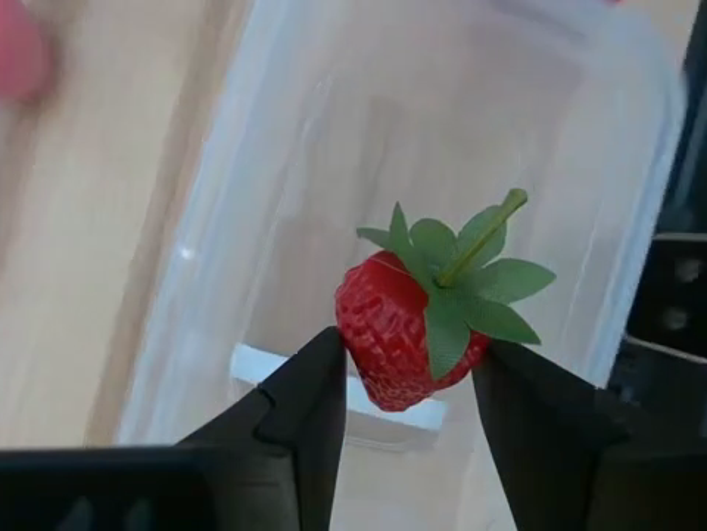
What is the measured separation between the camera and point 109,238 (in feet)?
0.53

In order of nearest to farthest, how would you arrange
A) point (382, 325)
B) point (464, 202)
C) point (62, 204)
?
point (382, 325) → point (62, 204) → point (464, 202)

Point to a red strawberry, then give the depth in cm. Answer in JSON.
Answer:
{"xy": [398, 332], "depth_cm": 8.6}

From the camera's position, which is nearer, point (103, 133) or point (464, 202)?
point (103, 133)

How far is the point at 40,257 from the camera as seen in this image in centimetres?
15.8

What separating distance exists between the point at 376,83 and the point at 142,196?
0.296 feet

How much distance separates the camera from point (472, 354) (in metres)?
0.09

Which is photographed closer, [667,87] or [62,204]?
[62,204]

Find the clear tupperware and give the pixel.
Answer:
(338, 89)

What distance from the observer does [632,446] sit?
56 millimetres

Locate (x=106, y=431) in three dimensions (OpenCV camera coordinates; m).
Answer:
(-0.083, 0.056, 0.163)

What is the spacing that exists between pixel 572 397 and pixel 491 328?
2.2 centimetres

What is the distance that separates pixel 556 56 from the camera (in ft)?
0.60

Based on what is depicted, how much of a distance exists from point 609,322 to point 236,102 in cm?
16.8

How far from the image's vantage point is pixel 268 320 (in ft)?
0.56

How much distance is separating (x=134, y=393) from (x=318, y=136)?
0.356 ft

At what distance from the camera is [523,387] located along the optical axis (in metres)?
0.08

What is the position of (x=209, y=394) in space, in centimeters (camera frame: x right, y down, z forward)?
(-5.0, 4.5, 16.8)

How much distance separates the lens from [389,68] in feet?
0.56
